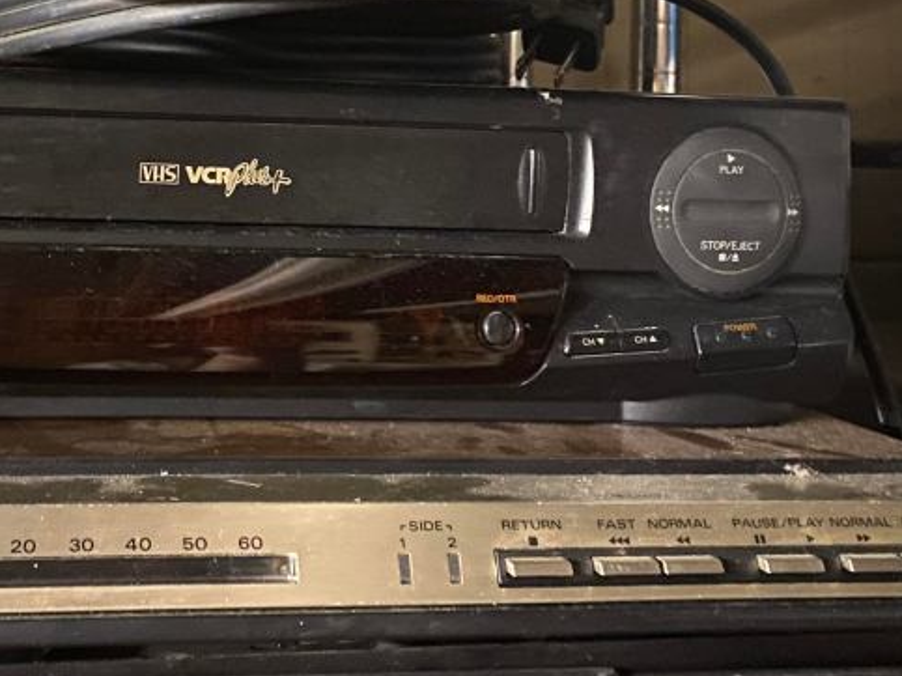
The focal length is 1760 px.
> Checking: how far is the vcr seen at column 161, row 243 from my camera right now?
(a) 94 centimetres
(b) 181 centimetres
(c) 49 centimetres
c
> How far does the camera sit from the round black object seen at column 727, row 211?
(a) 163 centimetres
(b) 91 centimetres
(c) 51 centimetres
c
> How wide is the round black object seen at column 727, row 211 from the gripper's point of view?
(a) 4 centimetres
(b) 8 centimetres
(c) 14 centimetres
a
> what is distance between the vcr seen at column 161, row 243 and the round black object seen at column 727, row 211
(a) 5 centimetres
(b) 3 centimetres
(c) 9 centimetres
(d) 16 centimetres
d
